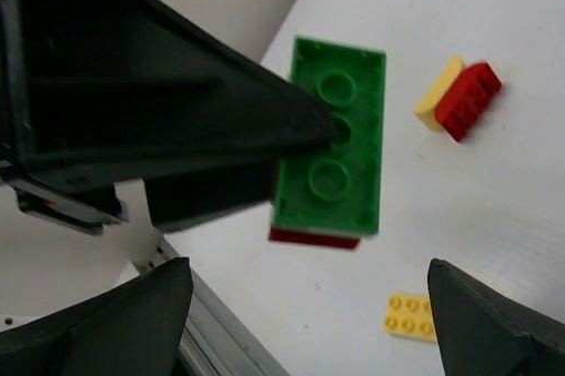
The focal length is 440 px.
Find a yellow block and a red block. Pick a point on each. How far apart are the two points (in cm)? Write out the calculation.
Yellow block: pixel (424, 109), depth ~ 38.5 cm
Red block: pixel (472, 92), depth ~ 36.2 cm
Gap across the image ~ 3.6 cm
Depth gap = 38.5 - 36.2 = 2.3 cm
Total distance = sqrt(gap across the image**2 + depth gap**2) = sqrt(3.6**2 + 2.3**2) = 4.3 cm
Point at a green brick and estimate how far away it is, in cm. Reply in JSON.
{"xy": [329, 189], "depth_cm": 13.2}
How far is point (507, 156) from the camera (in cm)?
34.4
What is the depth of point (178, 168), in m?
0.125
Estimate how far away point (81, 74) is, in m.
0.123
